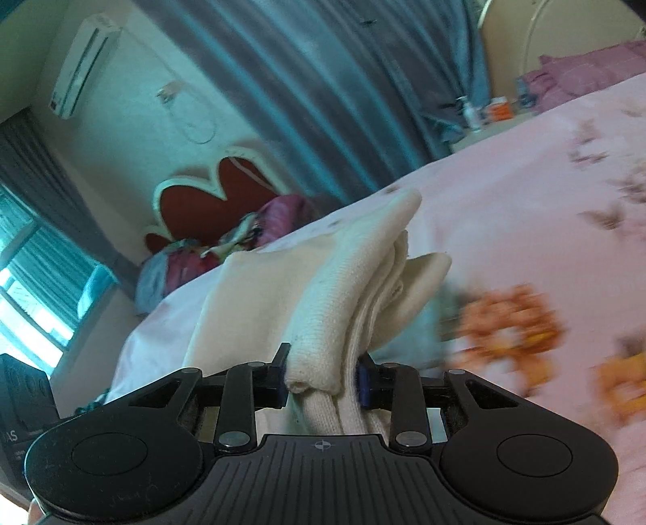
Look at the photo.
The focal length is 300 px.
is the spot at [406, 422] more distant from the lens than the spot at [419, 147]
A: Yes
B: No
B

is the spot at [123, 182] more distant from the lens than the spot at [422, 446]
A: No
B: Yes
B

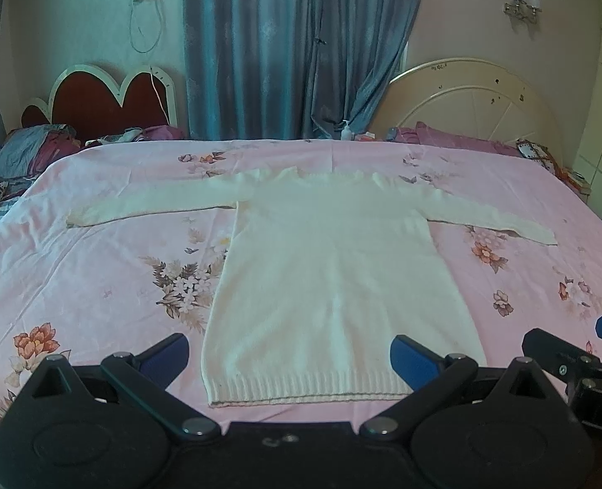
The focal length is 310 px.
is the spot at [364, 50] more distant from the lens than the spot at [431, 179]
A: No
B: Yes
B

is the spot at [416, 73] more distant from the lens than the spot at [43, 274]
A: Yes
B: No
A

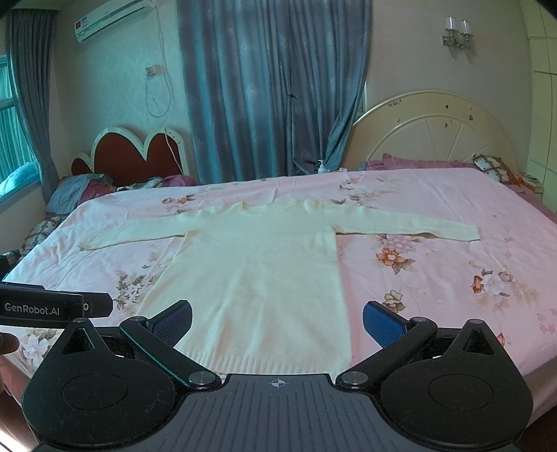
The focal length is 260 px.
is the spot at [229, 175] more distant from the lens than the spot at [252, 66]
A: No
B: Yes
B

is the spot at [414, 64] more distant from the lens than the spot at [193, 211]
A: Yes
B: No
A

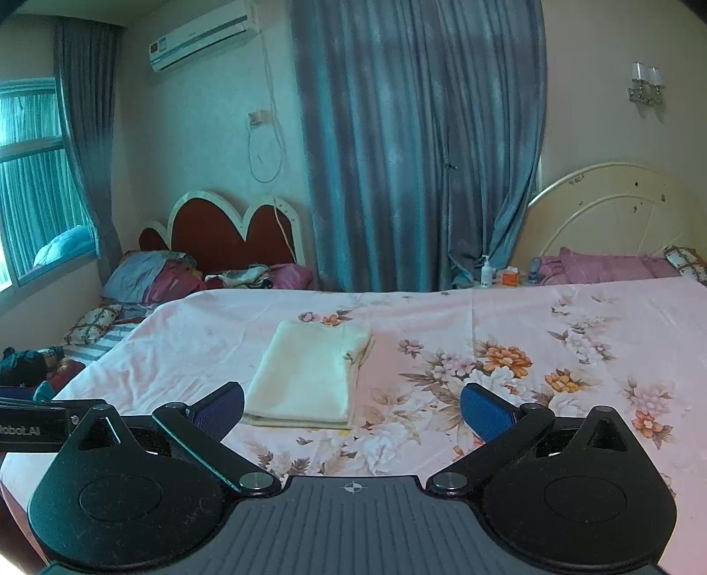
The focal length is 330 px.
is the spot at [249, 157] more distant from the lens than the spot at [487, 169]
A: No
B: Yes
B

